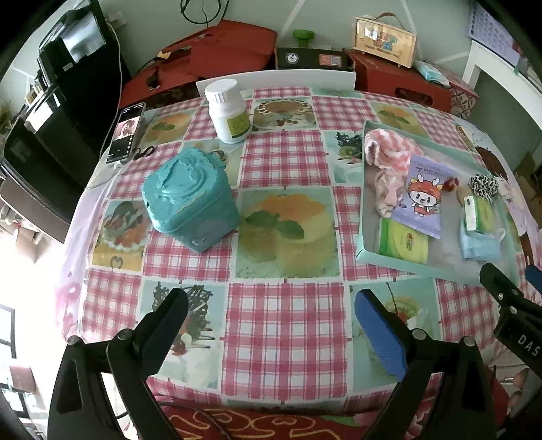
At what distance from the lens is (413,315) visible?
0.577 ft

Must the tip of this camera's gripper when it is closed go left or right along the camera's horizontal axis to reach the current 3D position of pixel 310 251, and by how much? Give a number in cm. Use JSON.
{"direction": "right", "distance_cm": 4.4}

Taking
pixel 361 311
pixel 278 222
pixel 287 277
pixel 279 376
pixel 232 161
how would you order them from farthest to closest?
pixel 232 161, pixel 278 222, pixel 287 277, pixel 279 376, pixel 361 311

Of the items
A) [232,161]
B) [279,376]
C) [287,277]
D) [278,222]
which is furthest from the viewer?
[232,161]

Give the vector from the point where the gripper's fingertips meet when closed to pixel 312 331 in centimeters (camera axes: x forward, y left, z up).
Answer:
(5.5, -4.2, -6.2)

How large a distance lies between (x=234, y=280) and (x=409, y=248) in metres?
0.192

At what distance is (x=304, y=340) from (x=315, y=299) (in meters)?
0.044

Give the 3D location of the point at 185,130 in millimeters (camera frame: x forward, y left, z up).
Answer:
(352, 167, 203)

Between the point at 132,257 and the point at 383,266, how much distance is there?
0.316 meters

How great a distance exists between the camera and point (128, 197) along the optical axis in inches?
11.36

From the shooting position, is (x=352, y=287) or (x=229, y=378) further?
(x=352, y=287)

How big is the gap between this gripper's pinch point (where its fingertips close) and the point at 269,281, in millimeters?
87

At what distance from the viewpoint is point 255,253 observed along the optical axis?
0.231 metres

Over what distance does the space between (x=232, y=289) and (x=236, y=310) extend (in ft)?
0.075

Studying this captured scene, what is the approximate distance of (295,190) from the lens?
26.1 cm

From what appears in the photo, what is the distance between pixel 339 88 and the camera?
40.5cm

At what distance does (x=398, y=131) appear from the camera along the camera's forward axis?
265mm

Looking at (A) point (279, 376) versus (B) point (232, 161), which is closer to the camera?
(A) point (279, 376)

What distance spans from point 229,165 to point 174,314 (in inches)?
9.96

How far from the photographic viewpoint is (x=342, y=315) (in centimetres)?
19.0

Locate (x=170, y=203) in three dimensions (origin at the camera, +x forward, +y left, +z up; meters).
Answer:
(0.166, 0.087, 0.026)

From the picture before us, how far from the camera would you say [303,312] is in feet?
0.645

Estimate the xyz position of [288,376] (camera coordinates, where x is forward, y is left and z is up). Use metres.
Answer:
(0.164, -0.018, -0.137)

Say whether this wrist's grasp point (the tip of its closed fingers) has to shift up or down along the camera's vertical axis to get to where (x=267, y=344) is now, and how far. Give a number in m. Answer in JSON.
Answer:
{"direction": "down", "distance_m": 0.075}

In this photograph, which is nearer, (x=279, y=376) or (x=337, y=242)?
(x=279, y=376)

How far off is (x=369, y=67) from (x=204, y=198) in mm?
568

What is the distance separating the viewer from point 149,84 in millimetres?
413
